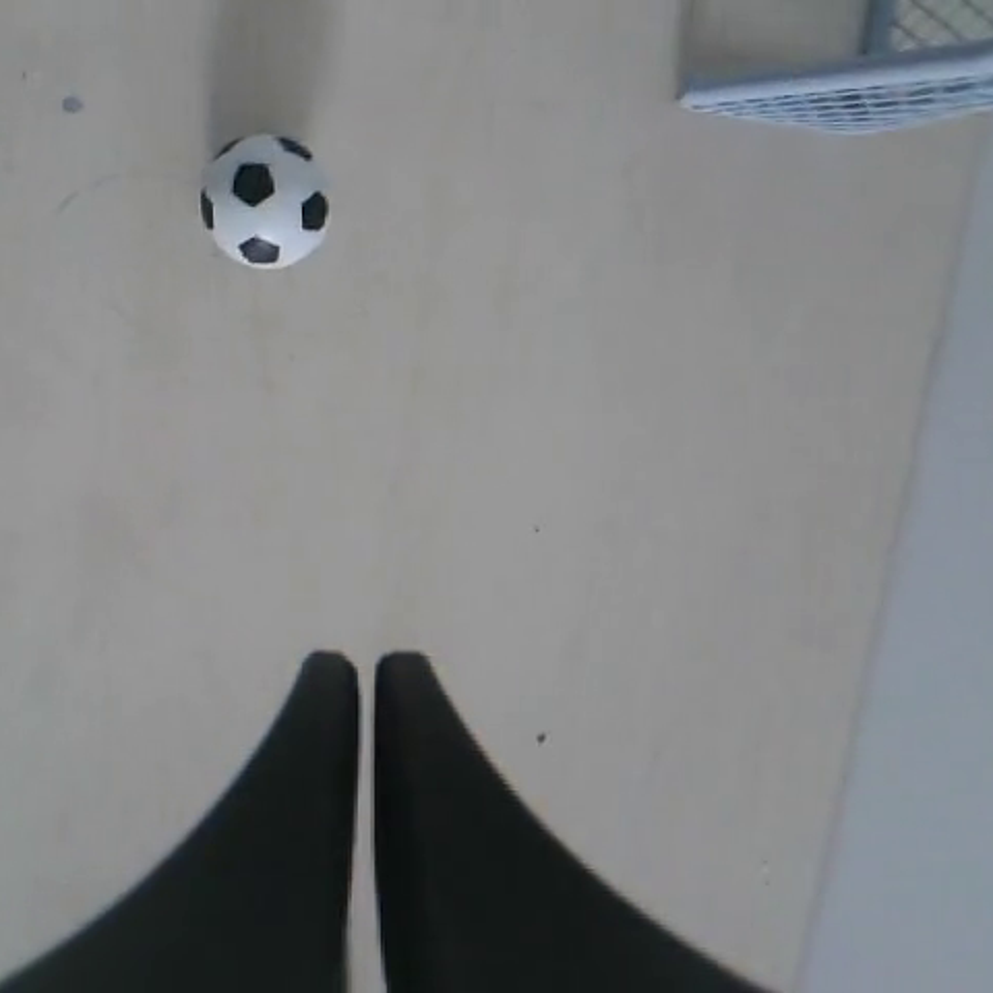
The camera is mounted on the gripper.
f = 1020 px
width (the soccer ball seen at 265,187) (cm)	3.3
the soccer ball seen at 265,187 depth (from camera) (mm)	260
